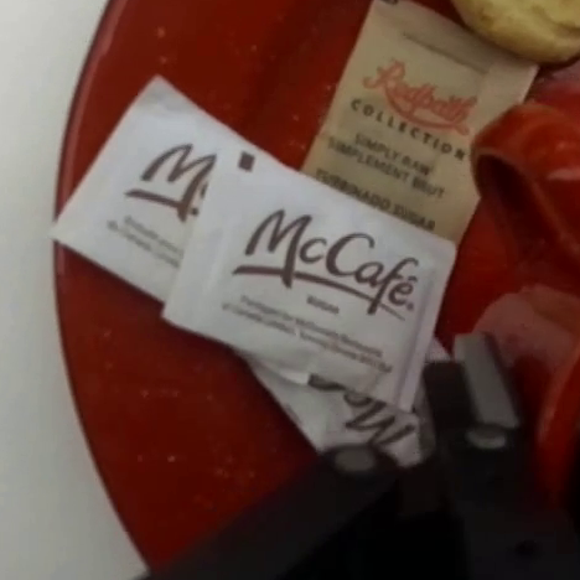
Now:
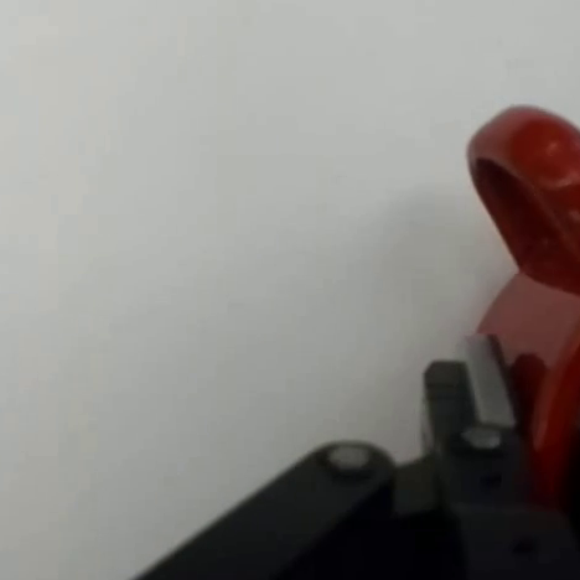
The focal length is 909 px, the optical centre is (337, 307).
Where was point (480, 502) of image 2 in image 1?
on the gripper
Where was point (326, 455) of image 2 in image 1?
on the gripper
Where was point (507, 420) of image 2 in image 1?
on the gripper
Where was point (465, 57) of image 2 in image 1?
out of view
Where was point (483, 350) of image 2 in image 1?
on the gripper
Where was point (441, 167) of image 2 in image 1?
out of view
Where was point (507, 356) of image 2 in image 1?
on the gripper
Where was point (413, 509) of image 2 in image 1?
on the gripper
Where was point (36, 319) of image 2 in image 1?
out of view
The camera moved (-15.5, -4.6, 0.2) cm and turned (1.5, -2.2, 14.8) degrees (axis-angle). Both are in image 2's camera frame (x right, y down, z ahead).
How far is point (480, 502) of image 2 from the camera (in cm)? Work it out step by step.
In image 1: it moves with the camera, so can't triangulate
Depth ≈ 11.0 cm
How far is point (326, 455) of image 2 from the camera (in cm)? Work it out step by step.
In image 1: it moves with the camera, so can't triangulate
Depth ≈ 12.1 cm
